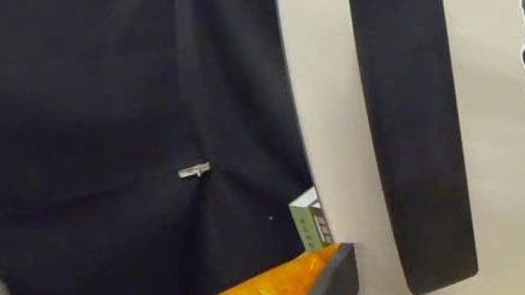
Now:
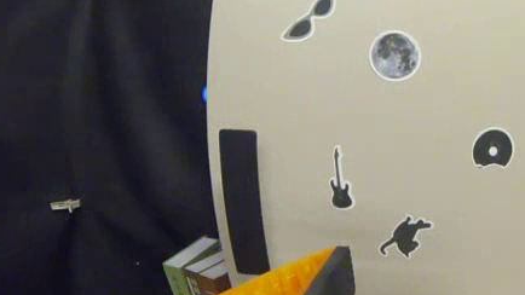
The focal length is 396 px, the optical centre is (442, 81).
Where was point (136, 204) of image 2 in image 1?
[270, 154]
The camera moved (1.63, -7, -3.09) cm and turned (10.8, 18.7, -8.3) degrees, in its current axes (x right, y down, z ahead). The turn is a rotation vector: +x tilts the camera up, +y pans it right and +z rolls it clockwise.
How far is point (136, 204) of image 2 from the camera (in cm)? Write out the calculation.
Match in image 1: (270, 154)
Lens distortion: too large to triangulate
Depth ~ 72.9 cm
